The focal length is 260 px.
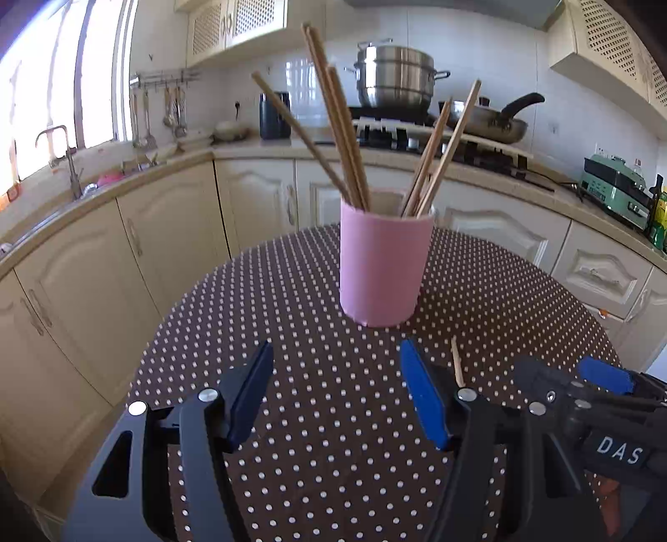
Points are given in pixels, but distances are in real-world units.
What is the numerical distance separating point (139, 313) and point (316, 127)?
122.0 cm

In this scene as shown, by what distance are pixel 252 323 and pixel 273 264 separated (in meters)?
0.10

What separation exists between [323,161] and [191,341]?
20.2 cm

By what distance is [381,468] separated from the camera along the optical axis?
13.3 cm

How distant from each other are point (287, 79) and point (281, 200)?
2.908 ft

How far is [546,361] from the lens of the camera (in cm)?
18.8

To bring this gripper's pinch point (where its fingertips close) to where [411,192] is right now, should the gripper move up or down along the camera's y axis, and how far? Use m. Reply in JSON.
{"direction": "up", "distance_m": 0.116}

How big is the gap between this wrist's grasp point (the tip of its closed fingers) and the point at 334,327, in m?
0.11

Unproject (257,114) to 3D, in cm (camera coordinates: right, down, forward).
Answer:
(-48.2, -100.6, 128.3)

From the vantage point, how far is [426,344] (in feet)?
0.73

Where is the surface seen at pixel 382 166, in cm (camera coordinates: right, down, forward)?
(12.1, -29.4, 62.0)

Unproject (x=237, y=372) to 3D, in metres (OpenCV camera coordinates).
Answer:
(-0.037, 0.035, 0.088)

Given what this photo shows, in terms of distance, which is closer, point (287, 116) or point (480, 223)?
point (287, 116)

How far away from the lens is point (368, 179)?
2.160 feet

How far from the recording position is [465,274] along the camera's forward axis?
0.31m

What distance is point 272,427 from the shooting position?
156 millimetres

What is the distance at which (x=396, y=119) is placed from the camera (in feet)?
2.22

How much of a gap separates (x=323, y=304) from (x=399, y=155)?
500mm

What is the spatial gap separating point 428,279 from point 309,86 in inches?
51.85

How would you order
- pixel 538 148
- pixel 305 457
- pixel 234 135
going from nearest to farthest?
pixel 305 457, pixel 538 148, pixel 234 135

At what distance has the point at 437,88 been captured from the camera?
0.83 metres

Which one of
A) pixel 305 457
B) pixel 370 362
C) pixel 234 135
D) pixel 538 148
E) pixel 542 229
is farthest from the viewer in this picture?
pixel 234 135

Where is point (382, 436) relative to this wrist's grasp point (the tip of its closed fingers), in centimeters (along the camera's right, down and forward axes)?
(3.3, 7.4, 2.2)

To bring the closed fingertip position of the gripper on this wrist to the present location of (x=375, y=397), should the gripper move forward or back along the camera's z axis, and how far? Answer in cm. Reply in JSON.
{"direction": "forward", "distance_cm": 4.9}

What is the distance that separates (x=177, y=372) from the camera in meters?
0.18

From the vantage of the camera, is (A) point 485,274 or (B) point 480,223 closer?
(A) point 485,274

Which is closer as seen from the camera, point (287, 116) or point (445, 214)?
point (287, 116)
